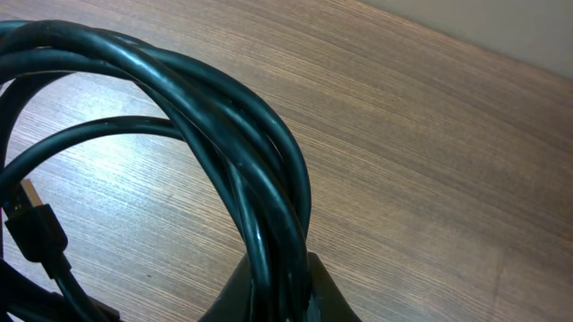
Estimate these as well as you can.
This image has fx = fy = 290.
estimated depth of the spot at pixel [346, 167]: 35.2 cm
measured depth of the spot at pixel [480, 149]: 37.8 cm
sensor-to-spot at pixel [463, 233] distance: 33.9 cm
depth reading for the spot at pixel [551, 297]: 32.5 cm
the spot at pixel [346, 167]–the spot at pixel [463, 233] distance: 15.6 cm
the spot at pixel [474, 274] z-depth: 32.6 cm
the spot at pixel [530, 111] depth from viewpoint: 40.4 cm
